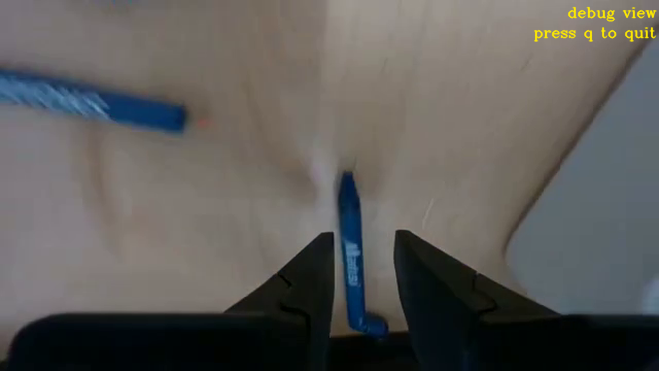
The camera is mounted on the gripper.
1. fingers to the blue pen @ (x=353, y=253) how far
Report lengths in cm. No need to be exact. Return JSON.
{"value_cm": 2}
